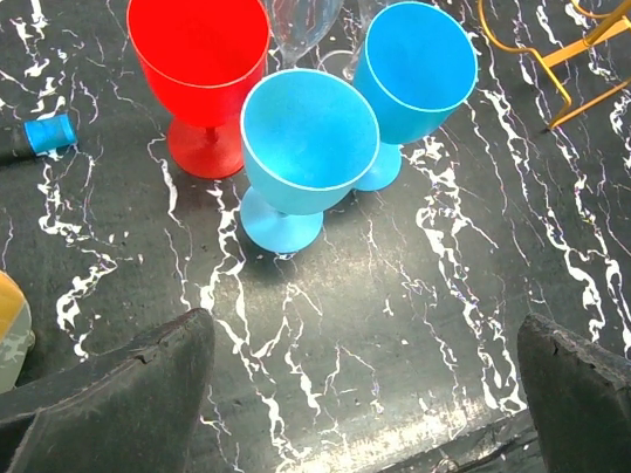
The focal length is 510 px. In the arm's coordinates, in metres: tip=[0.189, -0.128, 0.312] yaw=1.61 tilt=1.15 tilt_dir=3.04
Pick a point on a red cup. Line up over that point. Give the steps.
Red cup: at (197, 18)
Going straight down, the gripper lands at: (269, 365)
Error right in the picture ≈ -0.071 m
Error up in the picture ≈ 0.223 m
Picture right, in the arm's axes = (cos(yaw), sin(yaw)) = (cos(1.61), sin(1.61)) = (-0.039, 0.999)
Picture up, in the arm's axes = (-sin(yaw), cos(yaw)) = (-0.999, -0.039)
Move = error right × picture right + error up × picture up = -0.071 × (-0.039, 0.999) + 0.223 × (-0.999, -0.039) = (-0.220, -0.080) m
Target = tip + move = (0.189, -0.128) + (-0.220, -0.080) = (-0.031, -0.208) m
Length of the move = √((-0.220)² + (-0.080)²) = 0.234 m
Already lined up (within 0.02 m)? 0.234 ≥ 0.02, so no
